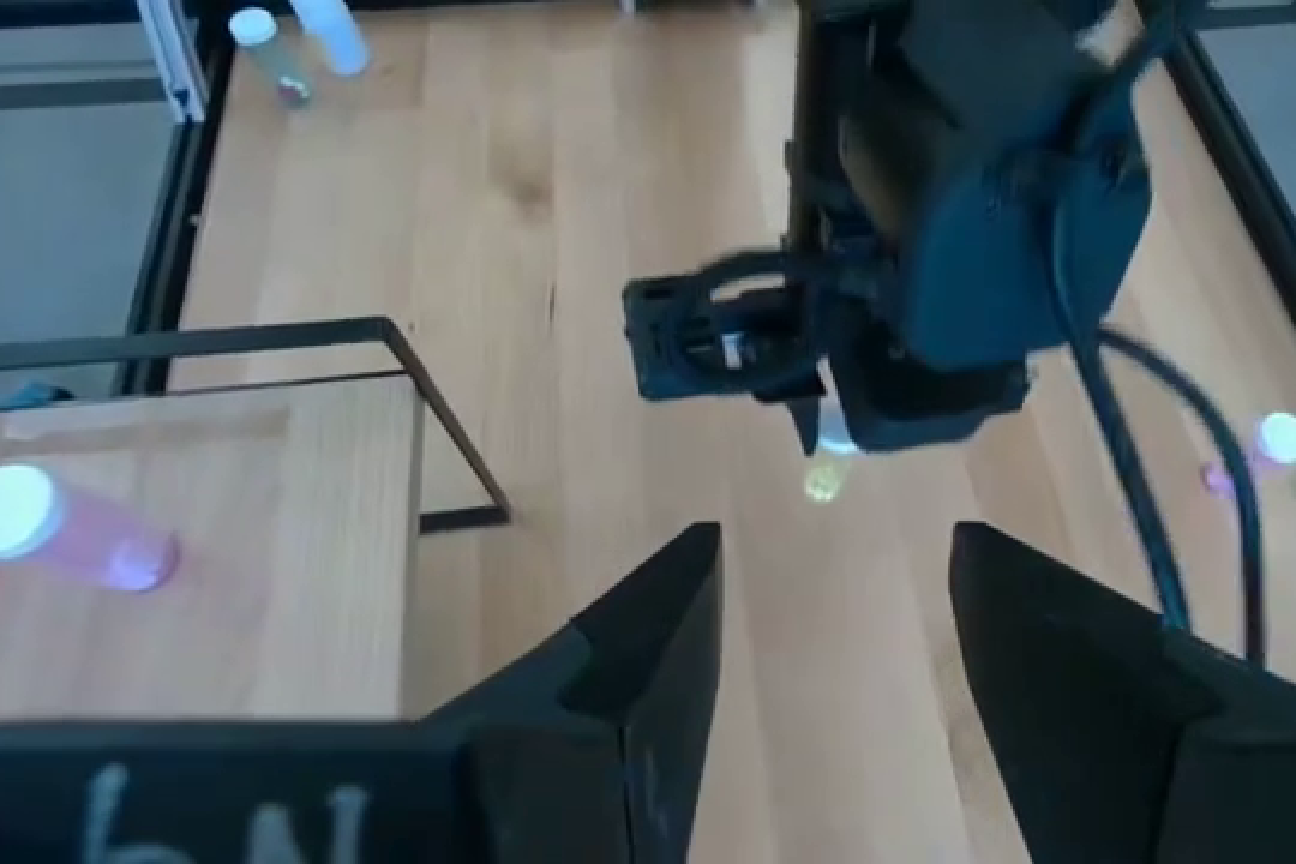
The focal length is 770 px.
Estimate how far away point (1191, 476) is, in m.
0.46
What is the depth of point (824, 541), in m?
0.44
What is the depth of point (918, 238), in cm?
17.1
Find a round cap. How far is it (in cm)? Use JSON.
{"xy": [20, 488], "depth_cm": 22.0}
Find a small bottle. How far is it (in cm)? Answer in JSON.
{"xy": [58, 526], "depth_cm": 22.3}
